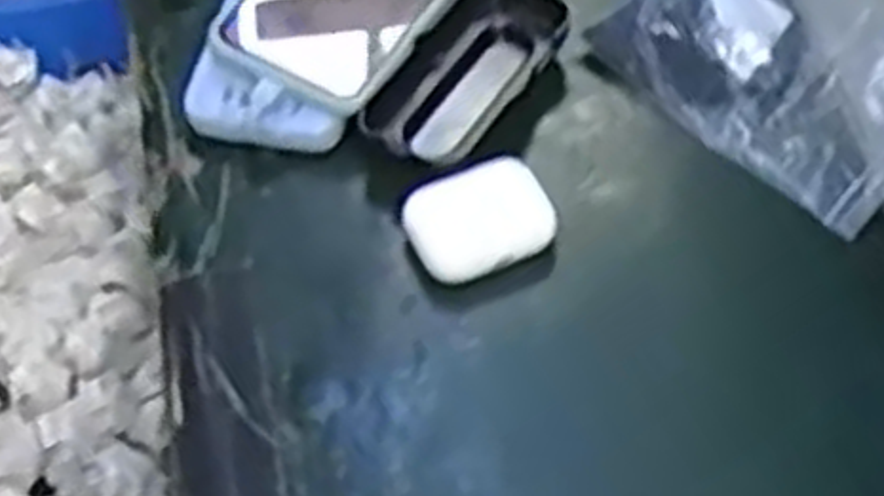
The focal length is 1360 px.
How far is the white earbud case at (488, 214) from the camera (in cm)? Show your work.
Edges: (412, 249), (547, 193)
Real size ≈ 6.1 cm
Size in pixels = √((547 - 412)² + (249 - 193)²) = 146 px
Depth = focal length × real size / size in pixels = 1360 × 6.1 / 146 = 56.8 cm
